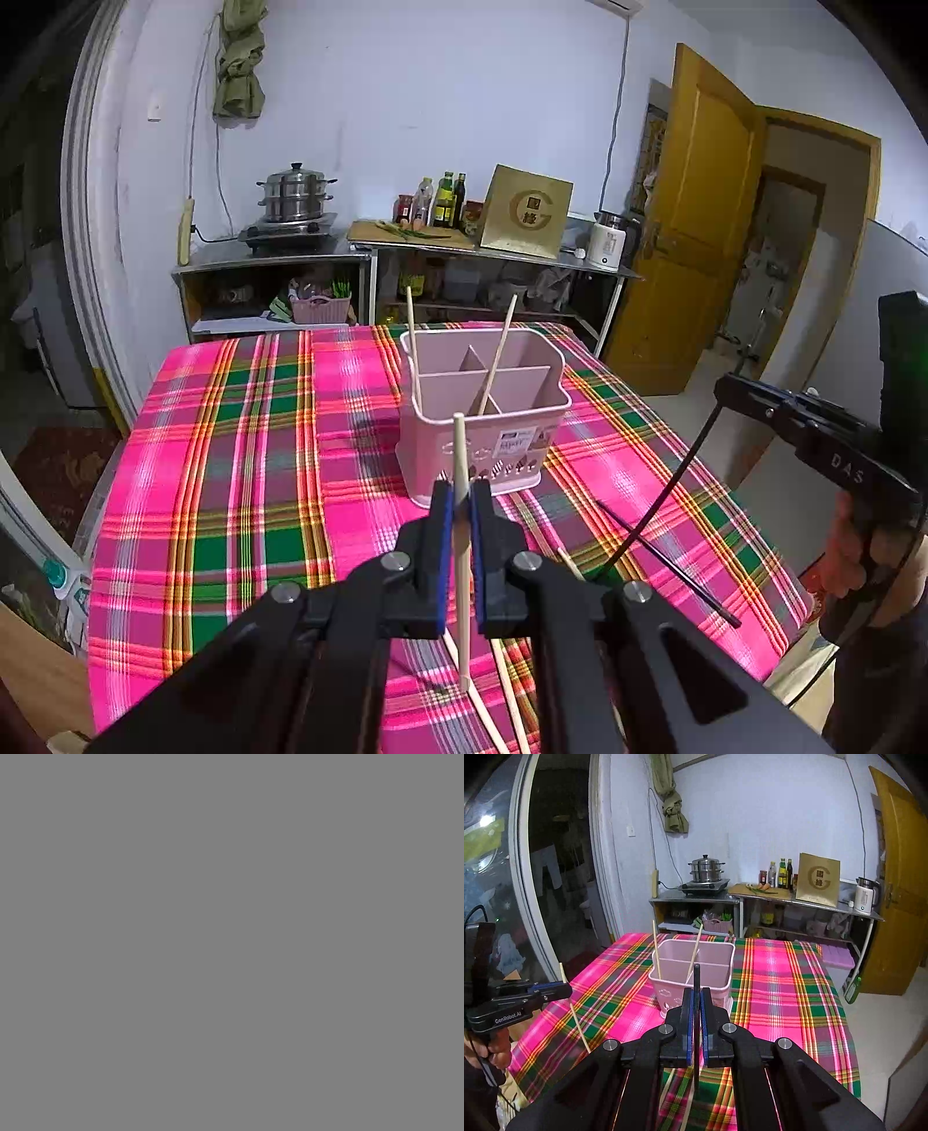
Determine whether the pink basket at (x=482, y=429) is positioned at a distance of less than 2.1 ft from the camera.

Yes

Compute the depth of the tablecloth at (x=233, y=466) in camera coordinates. A rough figure will do.

Estimated at 1 ft.

Give the range difference of the point at (x=386, y=314) relative to the point at (x=594, y=224). A rough figure will do.

Around 1 ft, I think.

From where this photo was taken, how far away is the black chopstick at (x=669, y=564)? A rough figure will do.

Roughly 1 ft from the viewpoint.

Please report the distance between the lens and the point at (x=536, y=317). A rough figure will do.

The camera is 6 ft from the point at (x=536, y=317).

